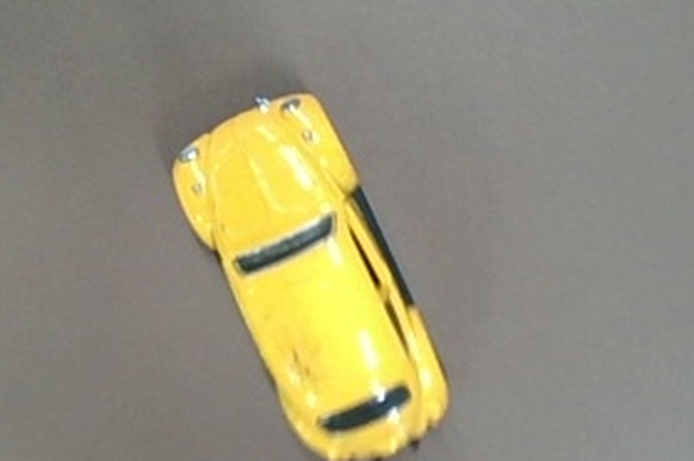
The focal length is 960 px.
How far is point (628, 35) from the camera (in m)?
0.269
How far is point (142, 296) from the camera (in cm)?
29.5
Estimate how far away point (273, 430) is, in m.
0.298
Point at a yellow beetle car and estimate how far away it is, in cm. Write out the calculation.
Position in the image: (311, 278)
Opposite edges: (233, 118), (401, 453)
Size in pixels = sqrt((401 - 233)^2 + (453 - 118)^2) = 375 px
Physical size: about 10.4 cm
Distance from the camera = focal length * physical size / size in pixels = 960 * 10.4 / 375 = 26.6 cm
